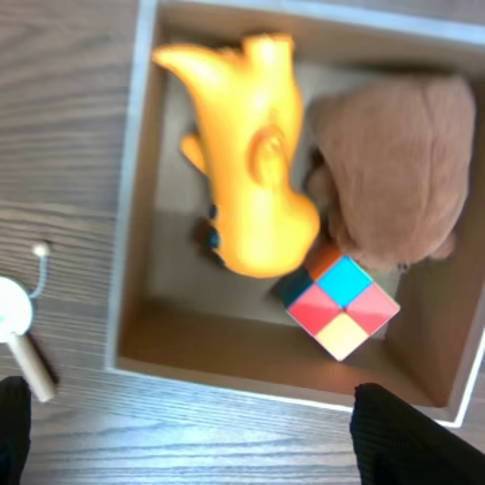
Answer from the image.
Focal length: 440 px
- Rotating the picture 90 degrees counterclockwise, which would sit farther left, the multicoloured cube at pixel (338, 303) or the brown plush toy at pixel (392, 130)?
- The brown plush toy.
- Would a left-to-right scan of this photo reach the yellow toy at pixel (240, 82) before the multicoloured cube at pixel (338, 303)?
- Yes.
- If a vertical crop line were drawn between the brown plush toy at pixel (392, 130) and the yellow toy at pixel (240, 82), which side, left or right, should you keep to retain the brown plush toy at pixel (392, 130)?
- Right.
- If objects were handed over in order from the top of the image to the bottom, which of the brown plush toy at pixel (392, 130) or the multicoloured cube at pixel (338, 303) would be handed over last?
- The multicoloured cube.
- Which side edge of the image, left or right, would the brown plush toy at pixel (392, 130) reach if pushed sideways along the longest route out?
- Left.
